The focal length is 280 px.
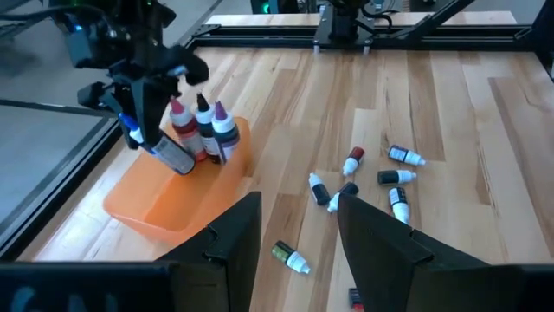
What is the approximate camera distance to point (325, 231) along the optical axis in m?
0.346

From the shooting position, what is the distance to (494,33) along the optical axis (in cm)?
57.9

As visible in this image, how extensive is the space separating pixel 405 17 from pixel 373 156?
1.471 feet

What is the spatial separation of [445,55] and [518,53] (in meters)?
0.134

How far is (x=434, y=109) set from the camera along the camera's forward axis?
0.465m

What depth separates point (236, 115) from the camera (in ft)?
1.685

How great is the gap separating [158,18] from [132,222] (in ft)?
0.830

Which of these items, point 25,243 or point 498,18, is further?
point 498,18

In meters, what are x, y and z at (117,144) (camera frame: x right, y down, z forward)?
(-0.289, -0.025, 0.499)

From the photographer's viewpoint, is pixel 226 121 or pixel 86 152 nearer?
pixel 226 121

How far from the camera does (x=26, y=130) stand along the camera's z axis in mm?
2010

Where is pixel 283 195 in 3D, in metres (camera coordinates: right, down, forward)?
(0.006, 0.051, 0.388)

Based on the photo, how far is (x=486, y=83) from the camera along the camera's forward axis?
0.496 metres

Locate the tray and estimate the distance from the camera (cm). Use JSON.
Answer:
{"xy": [165, 204], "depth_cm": 40.0}

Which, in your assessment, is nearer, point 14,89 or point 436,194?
point 436,194

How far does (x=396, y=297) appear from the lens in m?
0.067

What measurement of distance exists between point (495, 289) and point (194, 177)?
41.9 centimetres

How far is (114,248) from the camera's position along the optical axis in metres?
0.364
